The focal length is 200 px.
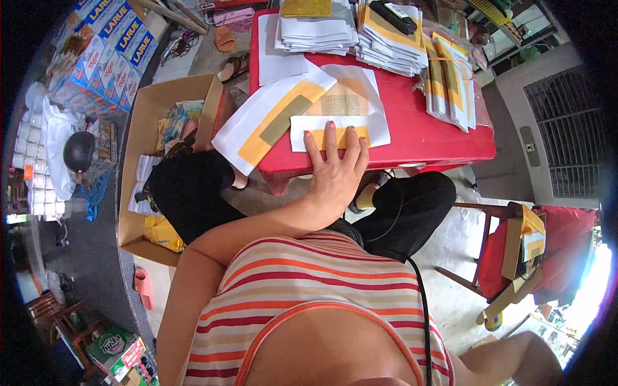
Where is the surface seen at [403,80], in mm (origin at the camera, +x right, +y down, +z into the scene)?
(198, -253, 336)

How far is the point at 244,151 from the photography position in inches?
12.04

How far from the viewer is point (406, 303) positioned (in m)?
0.177

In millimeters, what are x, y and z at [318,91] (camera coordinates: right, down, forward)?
(12, -189, 316)

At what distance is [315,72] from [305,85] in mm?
38

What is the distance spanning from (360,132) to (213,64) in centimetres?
93.6

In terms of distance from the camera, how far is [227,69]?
29.13 inches

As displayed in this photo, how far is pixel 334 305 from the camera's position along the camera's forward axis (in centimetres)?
16.2

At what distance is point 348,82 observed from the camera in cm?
32.4

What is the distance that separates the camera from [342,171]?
30.0cm

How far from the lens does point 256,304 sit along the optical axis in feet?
0.504

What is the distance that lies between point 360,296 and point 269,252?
102 millimetres

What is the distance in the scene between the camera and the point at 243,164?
1.014 feet

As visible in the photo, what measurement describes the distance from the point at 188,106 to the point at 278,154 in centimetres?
76.0

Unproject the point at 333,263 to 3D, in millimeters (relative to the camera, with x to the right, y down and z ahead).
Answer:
(23, 68, 201)

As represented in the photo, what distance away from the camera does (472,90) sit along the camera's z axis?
1.119ft

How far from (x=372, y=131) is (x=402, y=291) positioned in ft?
0.877
